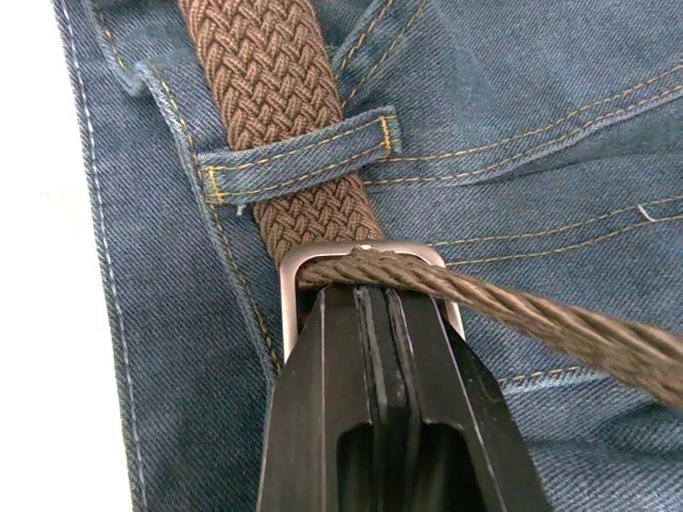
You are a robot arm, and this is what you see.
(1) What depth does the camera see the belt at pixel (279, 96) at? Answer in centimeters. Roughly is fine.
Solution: It's 10 cm away.
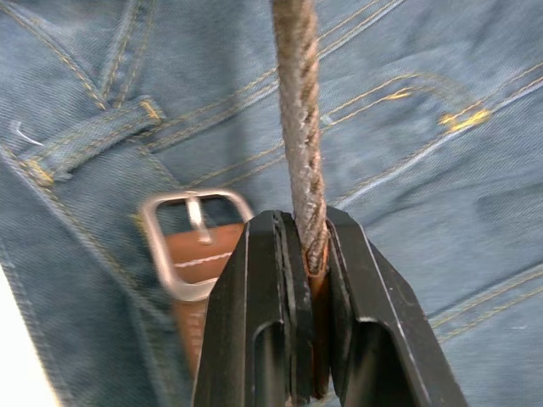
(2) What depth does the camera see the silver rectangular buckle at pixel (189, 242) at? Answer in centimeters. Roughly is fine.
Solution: It's 12 cm away.
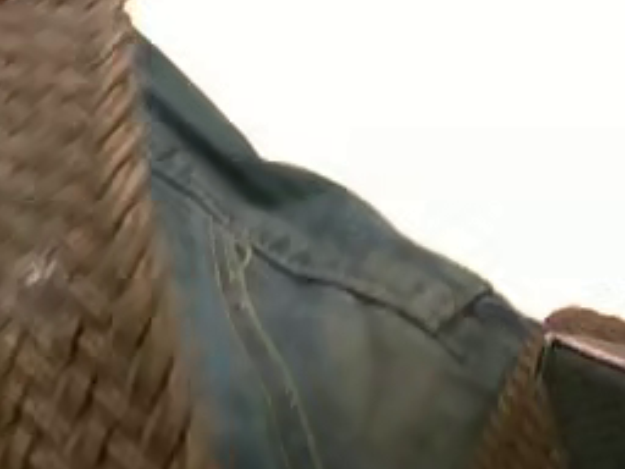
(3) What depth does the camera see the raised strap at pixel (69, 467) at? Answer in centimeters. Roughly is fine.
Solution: It's 8 cm away.
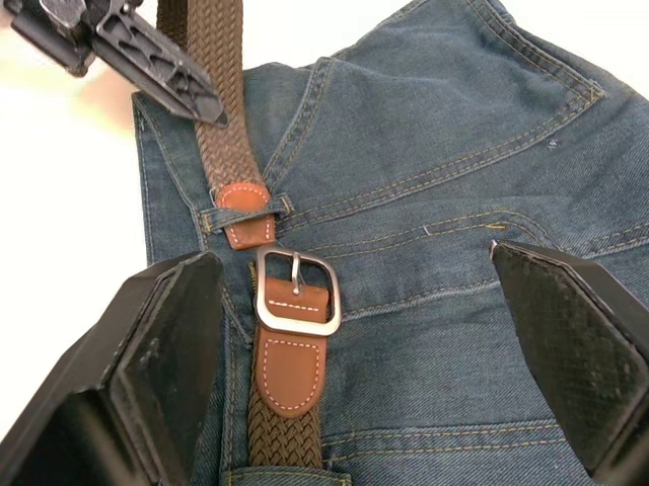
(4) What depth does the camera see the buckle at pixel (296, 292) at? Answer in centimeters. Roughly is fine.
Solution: It's 18 cm away.
